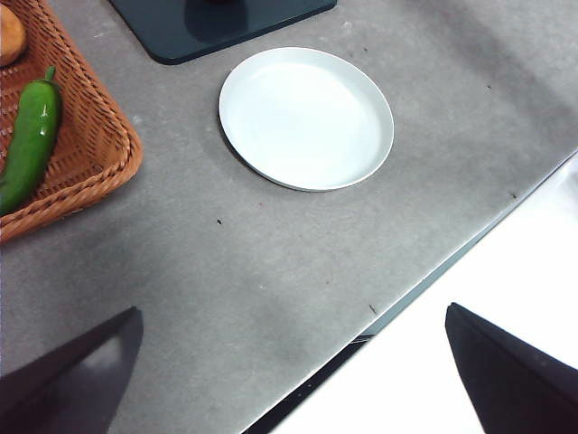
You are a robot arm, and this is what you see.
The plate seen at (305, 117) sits 0.442m from the camera.
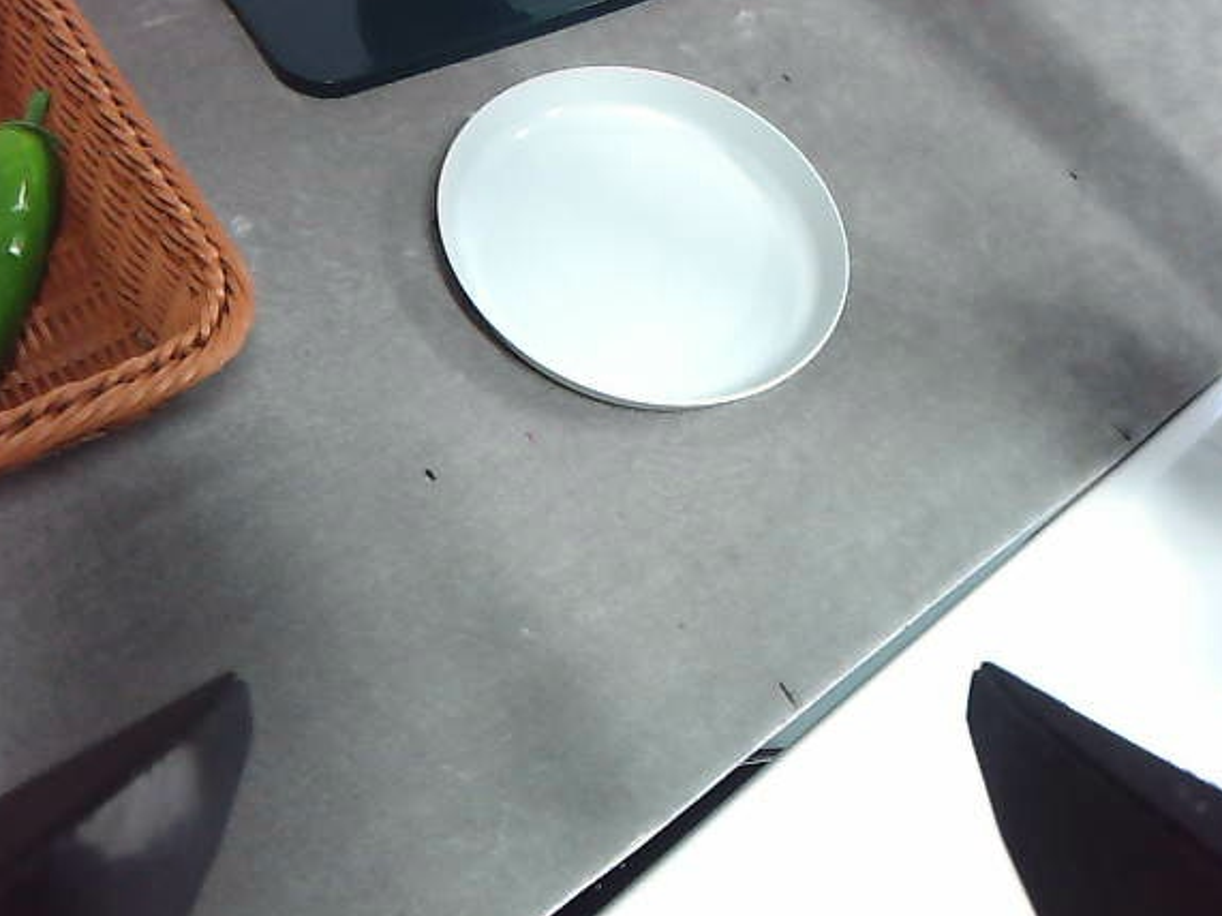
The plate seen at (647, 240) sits 0.441m from the camera.
